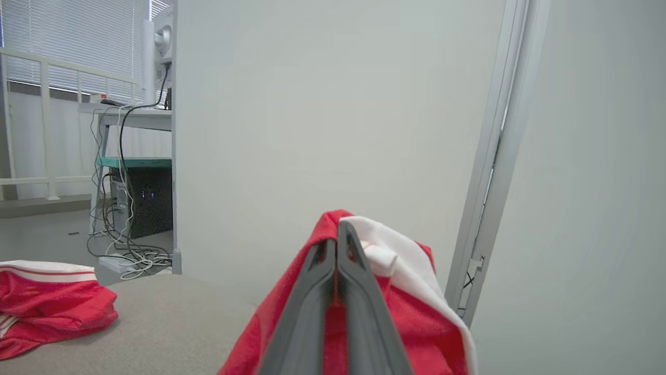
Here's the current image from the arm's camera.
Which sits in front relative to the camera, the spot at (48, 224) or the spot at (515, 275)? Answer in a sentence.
The spot at (515, 275) is closer to the camera.
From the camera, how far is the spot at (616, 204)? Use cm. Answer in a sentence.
It's 41.6 cm away.
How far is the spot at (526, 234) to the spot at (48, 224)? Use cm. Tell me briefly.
approx 230.1 cm
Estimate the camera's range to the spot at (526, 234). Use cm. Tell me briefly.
Around 48.7 cm.
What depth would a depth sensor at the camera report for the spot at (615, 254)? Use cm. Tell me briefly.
42.4 cm.
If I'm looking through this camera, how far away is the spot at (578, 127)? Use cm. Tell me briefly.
42.7 cm, roughly.
